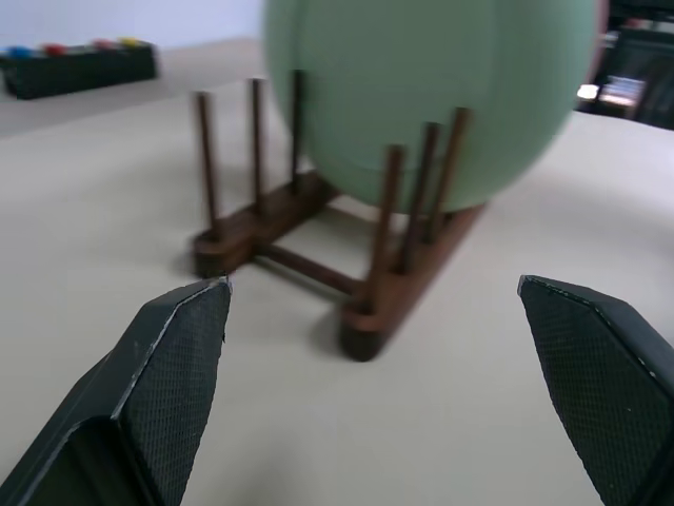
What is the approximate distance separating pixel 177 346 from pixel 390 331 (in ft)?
0.456

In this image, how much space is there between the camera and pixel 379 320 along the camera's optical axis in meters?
0.187

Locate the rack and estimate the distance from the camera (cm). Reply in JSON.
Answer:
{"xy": [363, 306], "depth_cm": 18.8}

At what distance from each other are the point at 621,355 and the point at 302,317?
162 mm

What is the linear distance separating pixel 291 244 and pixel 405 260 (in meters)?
0.085

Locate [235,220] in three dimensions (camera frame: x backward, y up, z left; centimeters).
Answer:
(-25.1, 2.0, 6.2)

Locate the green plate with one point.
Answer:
(422, 96)

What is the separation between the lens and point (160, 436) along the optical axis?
64 mm

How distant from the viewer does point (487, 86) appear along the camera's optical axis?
0.663ft

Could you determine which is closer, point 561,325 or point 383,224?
point 561,325

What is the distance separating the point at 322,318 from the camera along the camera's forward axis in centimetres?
21.4

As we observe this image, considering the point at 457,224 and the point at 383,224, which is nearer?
the point at 383,224

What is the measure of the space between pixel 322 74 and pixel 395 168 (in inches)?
4.34

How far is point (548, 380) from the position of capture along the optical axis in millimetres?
91

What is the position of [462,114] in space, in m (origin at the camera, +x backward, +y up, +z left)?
(-0.202, 0.069, -0.061)

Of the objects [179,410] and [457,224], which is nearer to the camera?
[179,410]

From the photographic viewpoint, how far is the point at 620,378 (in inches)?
2.61

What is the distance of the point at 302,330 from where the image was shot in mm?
206

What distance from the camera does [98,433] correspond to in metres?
0.055
